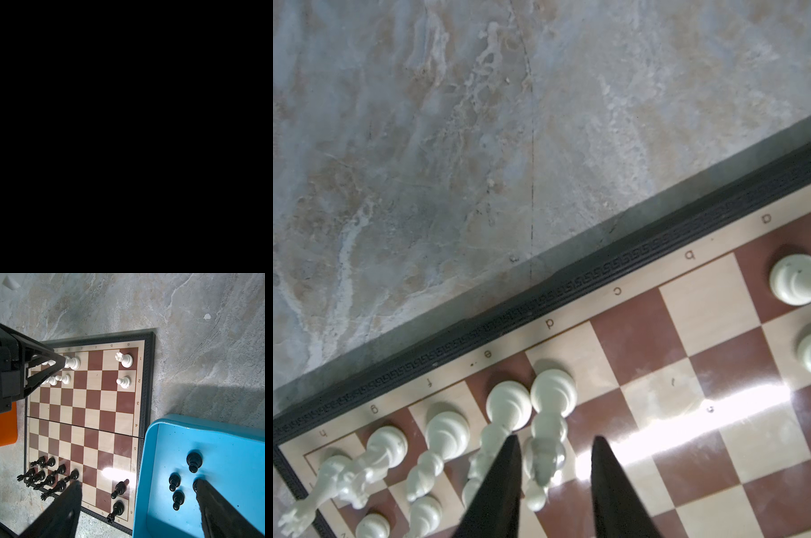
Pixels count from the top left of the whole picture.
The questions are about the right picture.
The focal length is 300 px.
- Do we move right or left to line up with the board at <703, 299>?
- Hmm, right.
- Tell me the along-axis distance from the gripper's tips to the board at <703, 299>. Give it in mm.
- Roughly 44mm ahead of the tips.
